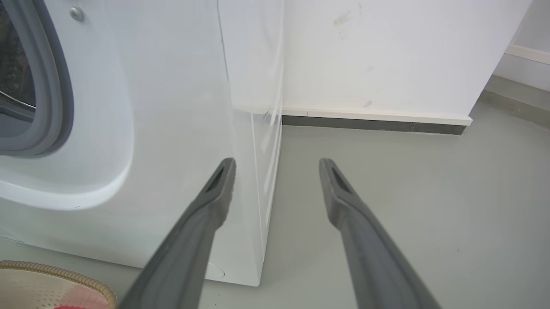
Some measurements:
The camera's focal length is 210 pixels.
[INFO] pixel (174, 279) camera depth: 57 mm.
[INFO] distance to pixel (333, 108) minus distance to pixel (60, 134): 569 mm.
[INFO] camera range to pixel (463, 114): 714 mm.
[INFO] pixel (151, 34) range from camera: 116 mm.
[INFO] nearer of pixel (306, 90) and pixel (452, 258): Pixel (452, 258).
